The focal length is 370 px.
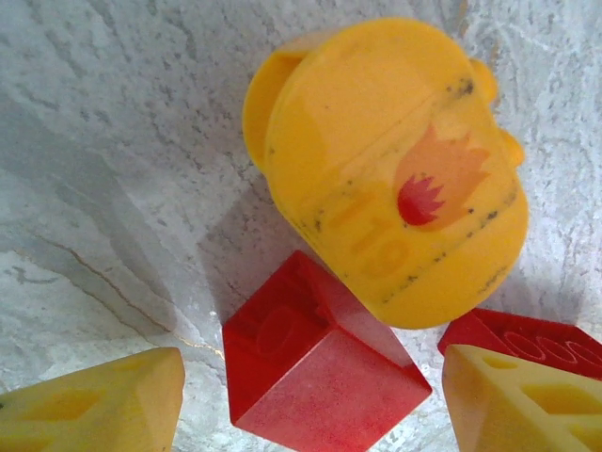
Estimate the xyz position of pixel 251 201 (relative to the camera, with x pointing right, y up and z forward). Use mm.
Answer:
(-13, 6, 90)

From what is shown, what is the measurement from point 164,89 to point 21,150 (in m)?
0.031

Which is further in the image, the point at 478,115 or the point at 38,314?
the point at 38,314

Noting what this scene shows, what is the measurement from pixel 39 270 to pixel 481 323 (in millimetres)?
123

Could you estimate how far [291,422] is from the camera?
0.079 metres

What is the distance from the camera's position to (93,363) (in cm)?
9.7

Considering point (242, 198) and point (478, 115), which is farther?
point (242, 198)

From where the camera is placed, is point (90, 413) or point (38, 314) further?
point (38, 314)

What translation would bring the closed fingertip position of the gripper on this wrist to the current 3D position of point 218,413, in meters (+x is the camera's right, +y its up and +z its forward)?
(-0.029, -0.025, 0.024)

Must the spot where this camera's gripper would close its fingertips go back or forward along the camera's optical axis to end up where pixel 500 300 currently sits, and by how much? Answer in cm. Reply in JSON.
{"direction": "forward", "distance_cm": 3.7}

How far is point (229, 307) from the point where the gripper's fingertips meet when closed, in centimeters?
2.7

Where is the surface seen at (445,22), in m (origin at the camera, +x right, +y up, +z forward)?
(0.032, 0.047, 0.085)

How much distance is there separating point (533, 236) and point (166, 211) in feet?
0.374

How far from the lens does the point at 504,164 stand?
67 mm

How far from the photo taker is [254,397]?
7.5 cm

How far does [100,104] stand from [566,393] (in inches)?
4.17

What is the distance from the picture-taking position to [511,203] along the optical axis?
0.232ft

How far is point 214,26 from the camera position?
0.073 m

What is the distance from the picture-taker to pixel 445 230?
6.9 centimetres

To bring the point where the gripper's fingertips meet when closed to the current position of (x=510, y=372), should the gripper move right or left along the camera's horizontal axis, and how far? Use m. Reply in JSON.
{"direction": "right", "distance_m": 0.039}

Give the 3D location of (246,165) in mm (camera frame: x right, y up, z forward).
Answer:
(-14, 14, 86)

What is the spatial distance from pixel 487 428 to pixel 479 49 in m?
0.085

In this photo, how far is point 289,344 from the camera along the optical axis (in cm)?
7.8

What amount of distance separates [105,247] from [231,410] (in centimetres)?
4.7

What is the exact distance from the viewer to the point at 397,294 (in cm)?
7.2
